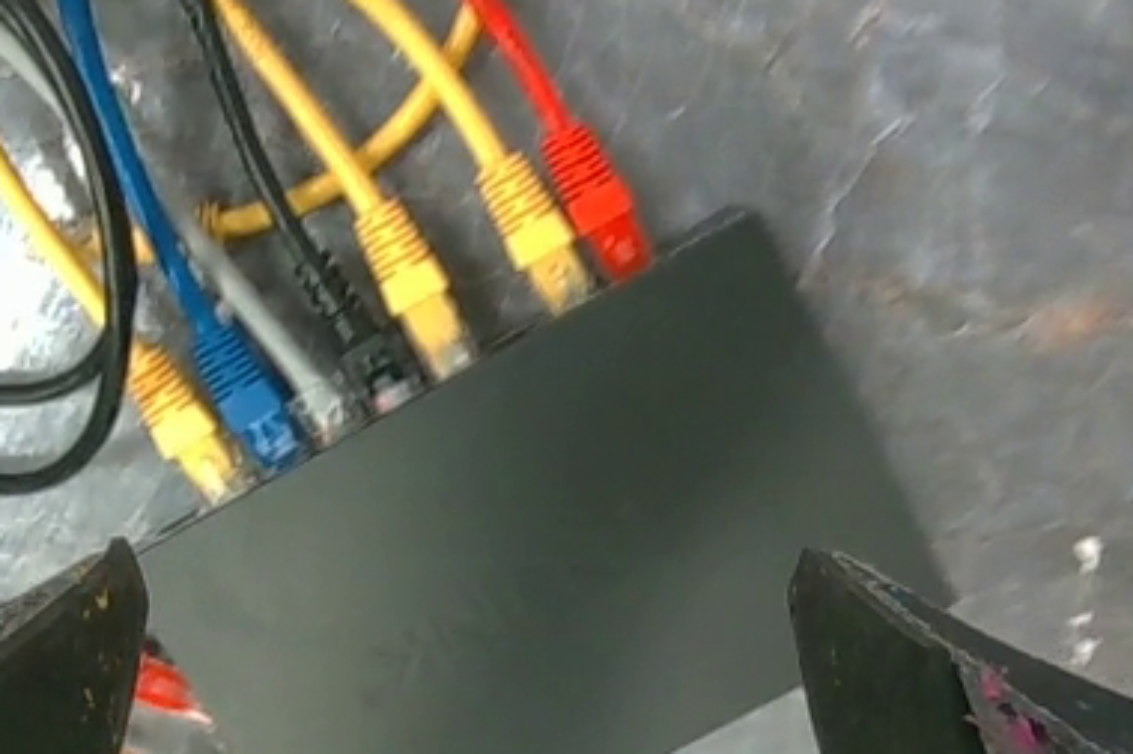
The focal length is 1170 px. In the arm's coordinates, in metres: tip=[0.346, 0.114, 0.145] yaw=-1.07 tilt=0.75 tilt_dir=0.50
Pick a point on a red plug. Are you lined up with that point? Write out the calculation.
Red plug: at (594, 198)
Going straight down, the gripper lands at: (469, 457)
Gap right in the picture: about 0.027 m
Gap up in the picture: about 0.055 m
Picture right, in the arm's axes = (cos(yaw), sin(yaw)) = (cos(-1.07), sin(-1.07)) = (0.480, -0.877)
Picture up, in the arm's axes = (-sin(yaw), cos(yaw)) = (0.877, 0.480)
Move = gap right * picture right + gap up * picture up = 0.027 * (0.480, -0.877) + 0.055 * (0.877, 0.480) = (0.061, 0.003) m
Goal = tip + move = (0.346, 0.114) + (0.061, 0.003) = (0.407, 0.117) m
Length of the move = sqrt(0.061^2 + 0.003^2) = 0.061 m
Lined up (within 0.02 m)? 0.061 >= 0.02, so no
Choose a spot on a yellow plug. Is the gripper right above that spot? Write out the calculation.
Yellow plug: at (535, 233)
Going straight down, the gripper lands at: (469, 457)
Gap right in the picture: about 0.014 m
Gap up in the picture: about 0.047 m
Picture right, in the arm's axes = (cos(yaw), sin(yaw)) = (cos(-1.07), sin(-1.07)) = (0.480, -0.877)
Picture up, in the arm's axes = (-sin(yaw), cos(yaw)) = (0.877, 0.480)
Move = gap right * picture right + gap up * picture up = 0.014 * (0.480, -0.877) + 0.047 * (0.877, 0.480) = (0.048, 0.010) m
Goal = tip + move = (0.346, 0.114) + (0.048, 0.010) = (0.394, 0.124) m
Length of the move = sqrt(0.048^2 + 0.010^2) = 0.049 m
Lined up (within 0.02 m)? 0.049 >= 0.02, so no
